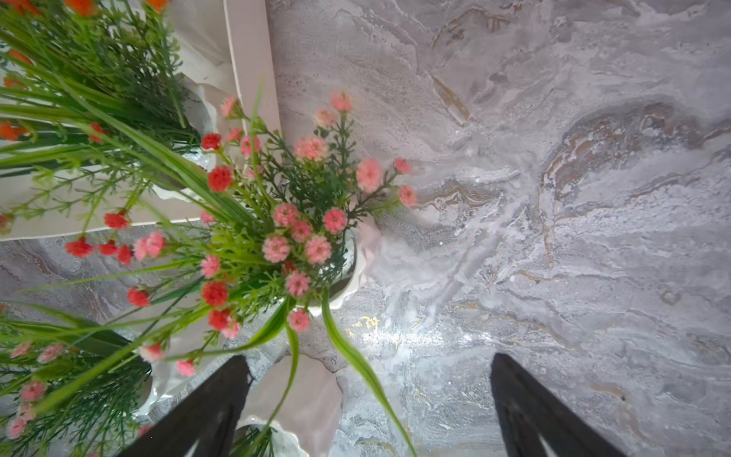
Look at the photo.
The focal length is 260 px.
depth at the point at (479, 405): 25.3 cm.
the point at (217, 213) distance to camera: 10.6 cm.
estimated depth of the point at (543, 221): 22.9 cm.
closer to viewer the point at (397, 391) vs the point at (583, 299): The point at (583, 299).
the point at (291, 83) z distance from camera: 25.5 cm.
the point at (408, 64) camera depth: 23.6 cm.
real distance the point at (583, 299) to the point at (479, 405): 13.4 cm.
